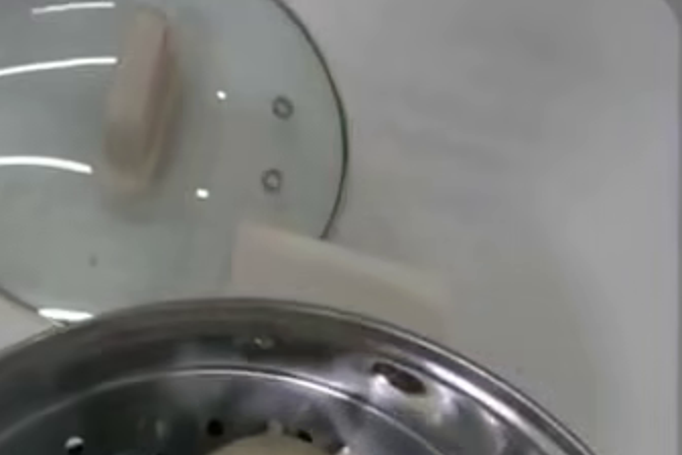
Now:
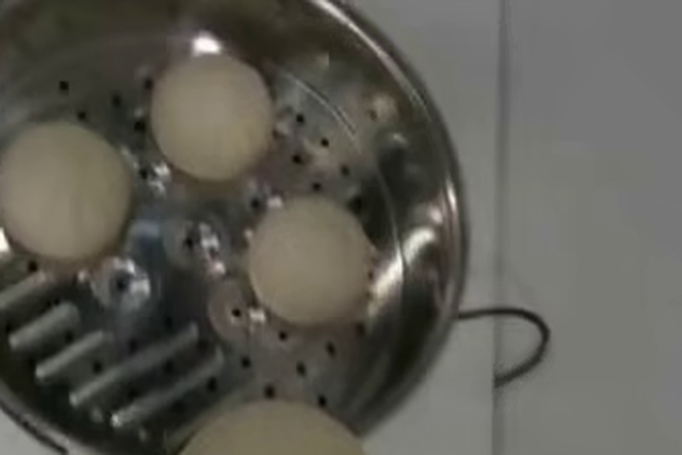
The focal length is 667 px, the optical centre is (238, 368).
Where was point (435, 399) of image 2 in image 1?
out of view
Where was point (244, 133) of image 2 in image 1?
out of view
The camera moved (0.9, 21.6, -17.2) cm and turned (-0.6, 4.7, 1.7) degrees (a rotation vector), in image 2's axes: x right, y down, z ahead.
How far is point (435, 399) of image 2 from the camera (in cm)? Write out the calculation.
Match in image 1: out of view, so can't triangulate
Estimated depth ≈ 58.1 cm
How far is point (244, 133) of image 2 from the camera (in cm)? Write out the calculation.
Match in image 1: out of view, so can't triangulate
Estimated depth ≈ 39.6 cm
